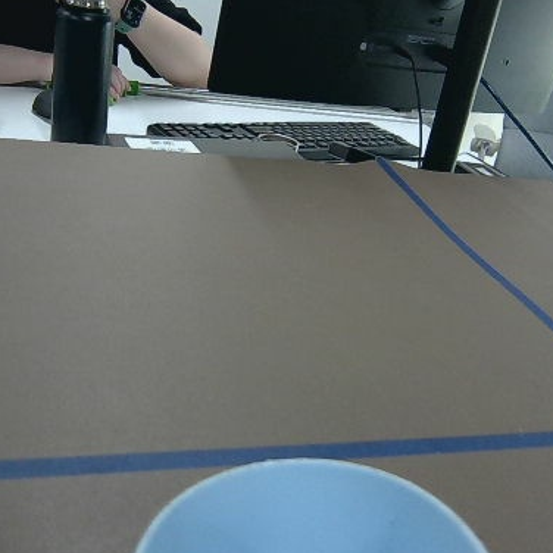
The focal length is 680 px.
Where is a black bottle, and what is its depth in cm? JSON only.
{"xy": [83, 24], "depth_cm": 79.9}
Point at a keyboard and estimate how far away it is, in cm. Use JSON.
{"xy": [311, 137], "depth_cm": 106.6}
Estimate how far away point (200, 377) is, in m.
0.344
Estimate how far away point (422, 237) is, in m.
0.559
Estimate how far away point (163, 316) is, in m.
0.389
